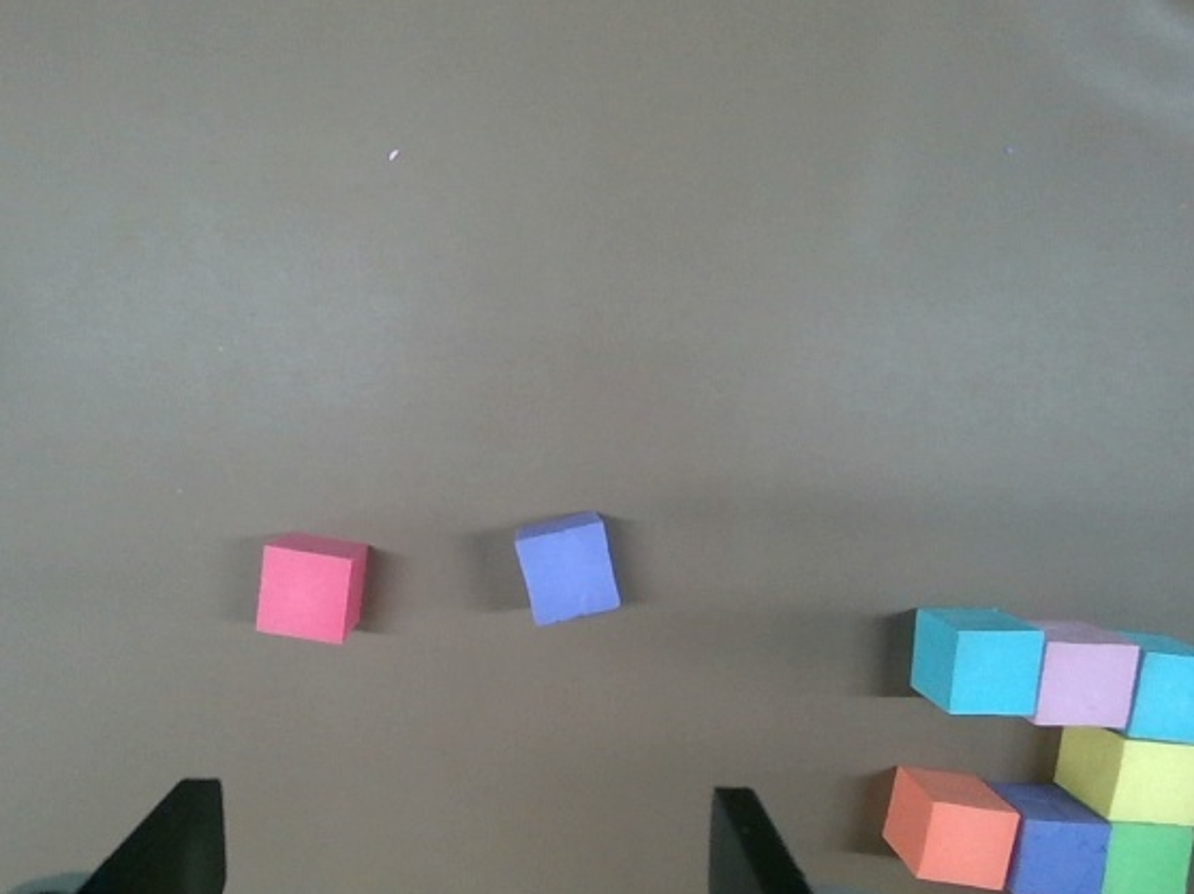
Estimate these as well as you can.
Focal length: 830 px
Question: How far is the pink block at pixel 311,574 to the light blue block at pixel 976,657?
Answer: 44.8 centimeters

